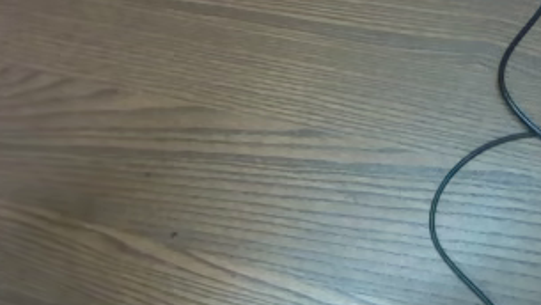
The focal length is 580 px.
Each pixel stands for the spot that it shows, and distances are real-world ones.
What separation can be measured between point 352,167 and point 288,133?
6.1cm

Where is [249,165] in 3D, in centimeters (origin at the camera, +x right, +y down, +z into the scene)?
(-1.6, 1.2, 48.2)

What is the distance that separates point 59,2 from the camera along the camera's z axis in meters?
0.573

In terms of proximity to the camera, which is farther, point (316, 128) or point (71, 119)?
point (71, 119)

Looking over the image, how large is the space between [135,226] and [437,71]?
0.280 m

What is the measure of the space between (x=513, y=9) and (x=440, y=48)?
6.7cm

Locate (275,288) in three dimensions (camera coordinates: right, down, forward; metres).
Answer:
(0.005, 0.107, 0.451)

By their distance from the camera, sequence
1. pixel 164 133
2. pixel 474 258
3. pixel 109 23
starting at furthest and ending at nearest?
pixel 109 23, pixel 164 133, pixel 474 258

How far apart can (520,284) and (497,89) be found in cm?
15.4

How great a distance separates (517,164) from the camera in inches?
16.74

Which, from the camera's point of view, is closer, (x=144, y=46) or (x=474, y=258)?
(x=474, y=258)

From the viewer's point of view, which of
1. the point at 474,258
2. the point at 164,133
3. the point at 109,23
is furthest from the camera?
the point at 109,23

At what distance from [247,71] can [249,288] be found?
183 mm

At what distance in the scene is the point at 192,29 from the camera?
0.529m

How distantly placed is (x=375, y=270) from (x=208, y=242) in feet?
0.452

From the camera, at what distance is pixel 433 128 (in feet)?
1.476

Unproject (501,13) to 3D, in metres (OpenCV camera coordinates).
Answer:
(0.189, -0.114, 0.459)

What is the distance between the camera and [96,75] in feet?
1.780

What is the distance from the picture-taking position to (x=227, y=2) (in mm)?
527

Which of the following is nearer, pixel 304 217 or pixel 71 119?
pixel 304 217

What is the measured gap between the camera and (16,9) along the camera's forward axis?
58.3 centimetres

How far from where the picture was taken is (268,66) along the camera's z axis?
0.501 meters

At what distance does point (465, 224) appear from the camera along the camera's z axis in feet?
1.392
